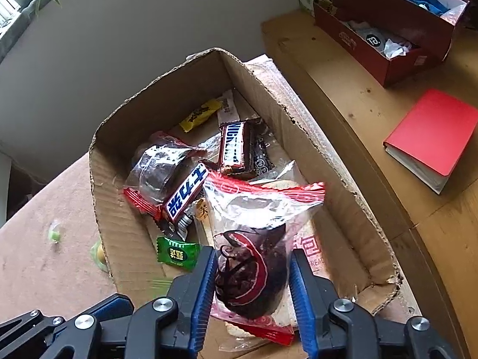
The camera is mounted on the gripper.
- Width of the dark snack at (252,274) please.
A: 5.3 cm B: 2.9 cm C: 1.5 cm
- B
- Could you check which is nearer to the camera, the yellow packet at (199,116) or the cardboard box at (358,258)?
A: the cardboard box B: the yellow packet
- A
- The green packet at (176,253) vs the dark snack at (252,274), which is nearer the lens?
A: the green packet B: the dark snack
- B
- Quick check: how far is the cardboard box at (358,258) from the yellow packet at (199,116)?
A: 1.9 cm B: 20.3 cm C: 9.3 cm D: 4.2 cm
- B
